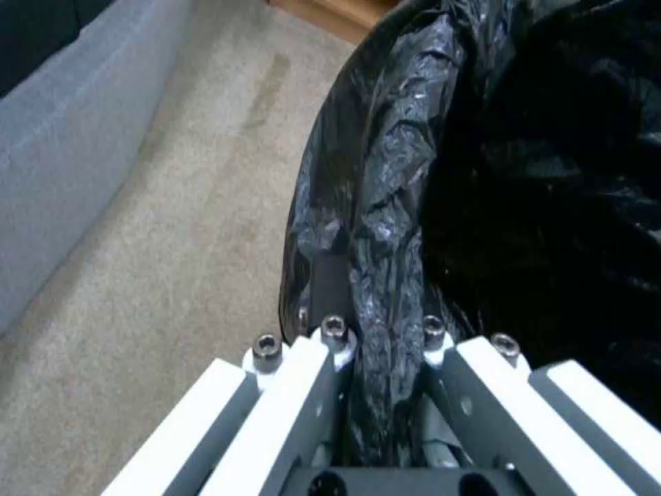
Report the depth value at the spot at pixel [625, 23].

16.1 centimetres

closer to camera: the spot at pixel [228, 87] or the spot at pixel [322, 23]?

the spot at pixel [228, 87]

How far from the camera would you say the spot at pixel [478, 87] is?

14.7 centimetres

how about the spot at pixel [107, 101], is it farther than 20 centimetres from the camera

yes

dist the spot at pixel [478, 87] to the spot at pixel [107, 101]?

49.6 centimetres

